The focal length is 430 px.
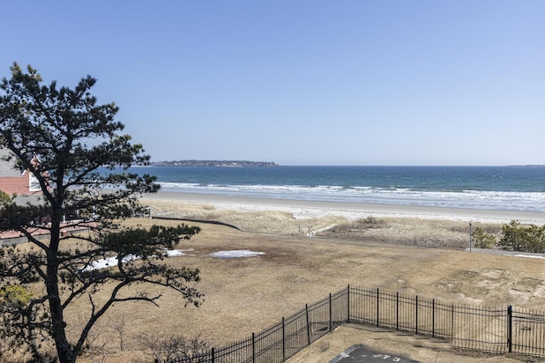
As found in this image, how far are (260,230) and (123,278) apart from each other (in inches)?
1360

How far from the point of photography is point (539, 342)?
16784mm

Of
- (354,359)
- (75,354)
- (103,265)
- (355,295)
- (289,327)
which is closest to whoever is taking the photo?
(75,354)

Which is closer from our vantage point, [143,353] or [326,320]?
[143,353]

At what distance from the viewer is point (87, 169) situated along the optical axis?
12851mm

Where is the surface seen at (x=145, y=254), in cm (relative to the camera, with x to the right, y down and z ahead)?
(-351, 202, 1200)

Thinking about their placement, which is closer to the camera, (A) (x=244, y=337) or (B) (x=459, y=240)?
(A) (x=244, y=337)

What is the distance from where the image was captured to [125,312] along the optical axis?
20.2 meters

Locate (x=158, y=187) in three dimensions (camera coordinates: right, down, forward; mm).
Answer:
(-3491, 177, 13204)

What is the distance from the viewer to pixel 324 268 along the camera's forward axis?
28.6 metres

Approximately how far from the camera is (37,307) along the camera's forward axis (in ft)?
39.7

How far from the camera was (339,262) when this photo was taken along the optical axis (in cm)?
2999

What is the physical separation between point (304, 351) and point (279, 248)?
19.0 metres

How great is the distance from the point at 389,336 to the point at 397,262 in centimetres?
1276

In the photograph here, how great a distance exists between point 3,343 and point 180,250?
18.4m

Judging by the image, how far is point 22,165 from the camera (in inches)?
474

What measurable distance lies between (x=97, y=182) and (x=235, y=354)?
7.93 meters

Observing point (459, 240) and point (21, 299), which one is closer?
point (21, 299)

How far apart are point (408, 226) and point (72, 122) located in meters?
43.2

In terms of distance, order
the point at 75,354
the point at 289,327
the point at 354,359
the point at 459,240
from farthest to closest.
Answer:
the point at 459,240, the point at 289,327, the point at 354,359, the point at 75,354

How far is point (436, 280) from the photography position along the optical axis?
83.9ft

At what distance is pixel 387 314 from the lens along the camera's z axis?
20.3 metres

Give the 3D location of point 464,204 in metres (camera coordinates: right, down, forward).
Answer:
(33.40, 4.08, 75.20)
